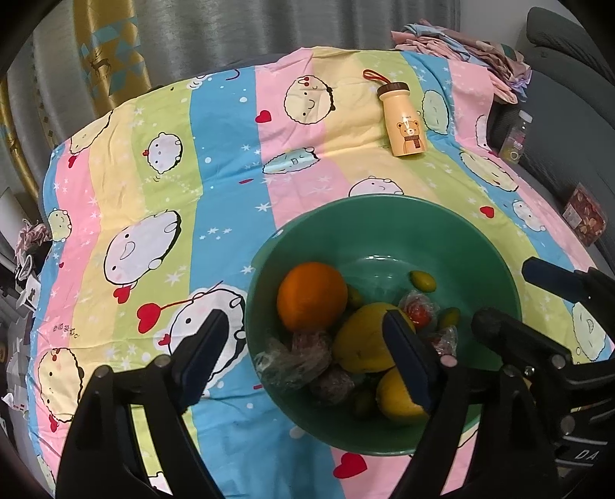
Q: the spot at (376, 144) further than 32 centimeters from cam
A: Yes
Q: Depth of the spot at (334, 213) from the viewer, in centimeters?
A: 20.7 centimeters
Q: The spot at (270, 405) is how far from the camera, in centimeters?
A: 17.0 centimeters
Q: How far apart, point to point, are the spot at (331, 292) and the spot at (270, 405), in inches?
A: 4.5 inches
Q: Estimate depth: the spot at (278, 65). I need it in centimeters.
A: 32.8 centimeters
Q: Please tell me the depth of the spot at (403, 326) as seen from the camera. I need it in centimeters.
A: 9.4 centimeters
